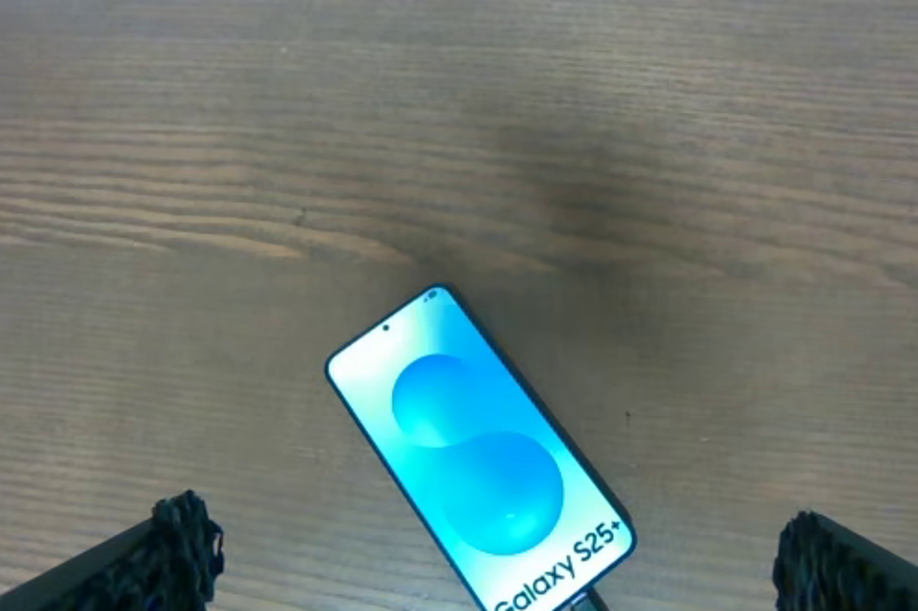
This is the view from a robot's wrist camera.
What distance is the phone at [521, 513] from the camera at? Use m. 0.268 m.
Planning a pinch grasp: is the phone at [521, 513] narrower than the 0.2 m finger gap? Return a boolean. True
How long does the phone at [521, 513] measure from end to end? Use m. 0.154 m.
